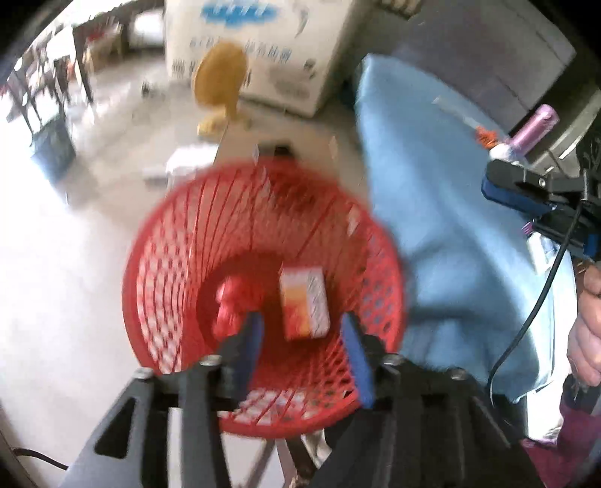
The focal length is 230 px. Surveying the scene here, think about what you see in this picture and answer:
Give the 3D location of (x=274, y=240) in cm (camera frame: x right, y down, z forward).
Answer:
(-3.5, -2.3, 30.5)

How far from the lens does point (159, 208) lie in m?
0.183

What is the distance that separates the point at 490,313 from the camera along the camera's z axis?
0.519 ft

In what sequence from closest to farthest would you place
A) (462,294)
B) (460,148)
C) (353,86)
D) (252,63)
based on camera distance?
(462,294), (460,148), (252,63), (353,86)

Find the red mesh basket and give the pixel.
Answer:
(263, 300)

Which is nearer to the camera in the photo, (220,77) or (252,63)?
(220,77)

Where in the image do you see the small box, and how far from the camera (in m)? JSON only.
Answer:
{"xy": [303, 304], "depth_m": 0.252}

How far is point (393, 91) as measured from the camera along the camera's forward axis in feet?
0.831

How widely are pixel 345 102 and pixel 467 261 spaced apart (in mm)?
1477

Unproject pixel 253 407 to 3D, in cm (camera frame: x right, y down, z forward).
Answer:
(-3.8, 12.0, 15.4)

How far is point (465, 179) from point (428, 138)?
6.6cm

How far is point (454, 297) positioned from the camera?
6.80 inches

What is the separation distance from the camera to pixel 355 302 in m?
0.237

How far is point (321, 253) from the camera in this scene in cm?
27.6

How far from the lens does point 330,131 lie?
3.600 feet

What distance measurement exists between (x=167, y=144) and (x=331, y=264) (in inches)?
41.13

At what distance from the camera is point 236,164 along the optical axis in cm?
21.2

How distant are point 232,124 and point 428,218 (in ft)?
3.422

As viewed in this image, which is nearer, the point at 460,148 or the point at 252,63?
the point at 460,148
